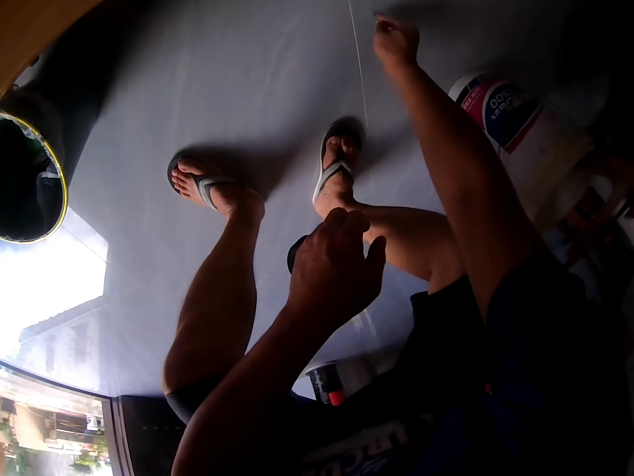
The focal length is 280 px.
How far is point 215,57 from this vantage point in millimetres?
405

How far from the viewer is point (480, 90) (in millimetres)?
531

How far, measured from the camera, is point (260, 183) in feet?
2.186

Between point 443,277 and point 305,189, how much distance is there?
0.443m

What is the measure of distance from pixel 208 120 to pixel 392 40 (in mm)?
372

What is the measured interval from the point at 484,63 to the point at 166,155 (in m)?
0.810

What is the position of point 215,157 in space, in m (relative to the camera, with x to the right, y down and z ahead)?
(-0.225, -0.183, 0.586)

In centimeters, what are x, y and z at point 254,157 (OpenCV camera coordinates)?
(-13.9, -18.2, 60.9)

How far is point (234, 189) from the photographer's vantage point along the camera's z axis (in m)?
0.557

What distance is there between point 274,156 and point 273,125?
8.7 centimetres

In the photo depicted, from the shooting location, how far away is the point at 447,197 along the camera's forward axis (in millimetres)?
314

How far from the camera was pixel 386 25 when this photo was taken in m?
0.356

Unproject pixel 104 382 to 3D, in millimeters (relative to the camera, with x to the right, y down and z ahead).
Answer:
(-1859, 1255, 1712)

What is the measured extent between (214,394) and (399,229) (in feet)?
1.310

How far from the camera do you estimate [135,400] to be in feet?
5.004

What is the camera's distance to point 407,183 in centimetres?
81.7

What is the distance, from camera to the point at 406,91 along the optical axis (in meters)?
0.368
